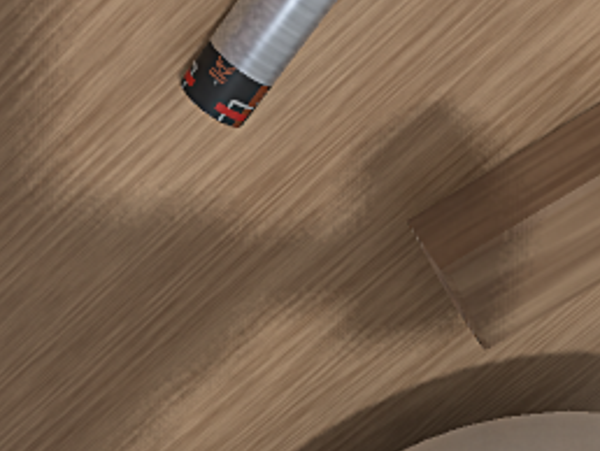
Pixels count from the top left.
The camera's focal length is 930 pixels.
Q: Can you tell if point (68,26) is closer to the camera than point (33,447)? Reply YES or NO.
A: YES
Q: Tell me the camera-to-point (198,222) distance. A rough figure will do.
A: 20 centimetres
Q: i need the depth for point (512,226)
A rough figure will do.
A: 20 centimetres
